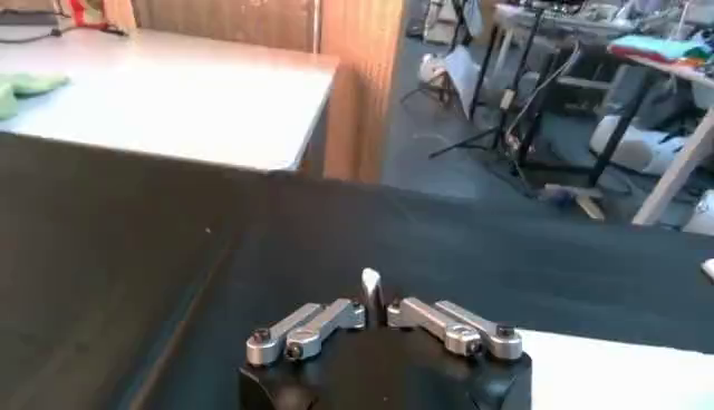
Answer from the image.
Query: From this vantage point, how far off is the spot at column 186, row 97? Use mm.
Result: The camera is 579 mm from the spot at column 186, row 97.
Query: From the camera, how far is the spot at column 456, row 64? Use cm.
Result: Approximately 312.4 cm.
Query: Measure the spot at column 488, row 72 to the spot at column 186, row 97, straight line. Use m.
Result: Looks like 3.360 m.
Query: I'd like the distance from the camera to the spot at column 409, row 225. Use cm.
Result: 36.0 cm from the camera.
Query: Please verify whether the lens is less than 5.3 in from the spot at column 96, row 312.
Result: No
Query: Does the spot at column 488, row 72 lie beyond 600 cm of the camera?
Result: No
